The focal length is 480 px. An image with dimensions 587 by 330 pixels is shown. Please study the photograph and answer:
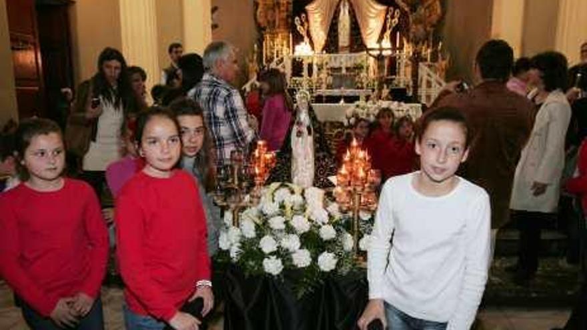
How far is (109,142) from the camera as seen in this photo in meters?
3.93

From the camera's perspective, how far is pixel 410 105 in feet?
25.2

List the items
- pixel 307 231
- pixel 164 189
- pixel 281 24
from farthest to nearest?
pixel 281 24 > pixel 307 231 > pixel 164 189

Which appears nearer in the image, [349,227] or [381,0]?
[349,227]

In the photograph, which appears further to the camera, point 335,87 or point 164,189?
point 335,87

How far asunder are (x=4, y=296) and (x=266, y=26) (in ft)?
42.4

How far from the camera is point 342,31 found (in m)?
15.3

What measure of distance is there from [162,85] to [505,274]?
4.09m

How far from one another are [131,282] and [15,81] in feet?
14.1

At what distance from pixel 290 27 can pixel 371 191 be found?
558 inches

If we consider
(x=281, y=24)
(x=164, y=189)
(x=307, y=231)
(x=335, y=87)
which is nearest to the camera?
(x=164, y=189)

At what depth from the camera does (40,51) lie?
255 inches

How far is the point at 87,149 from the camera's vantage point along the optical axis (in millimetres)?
3916

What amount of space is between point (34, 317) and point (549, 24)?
7269 millimetres

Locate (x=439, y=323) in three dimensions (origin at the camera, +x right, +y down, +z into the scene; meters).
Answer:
(0.55, 0.60, 1.83)

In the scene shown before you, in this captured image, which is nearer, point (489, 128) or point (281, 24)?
point (489, 128)

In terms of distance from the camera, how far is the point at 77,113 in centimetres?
388

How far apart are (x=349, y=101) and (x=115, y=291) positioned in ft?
27.4

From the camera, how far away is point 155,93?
17.7ft

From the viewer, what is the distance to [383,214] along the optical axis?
187 centimetres

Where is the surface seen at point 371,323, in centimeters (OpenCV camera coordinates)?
(29, 59, 179)

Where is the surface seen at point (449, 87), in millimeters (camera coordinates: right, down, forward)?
(1079, -541, 3344)

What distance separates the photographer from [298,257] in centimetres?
238
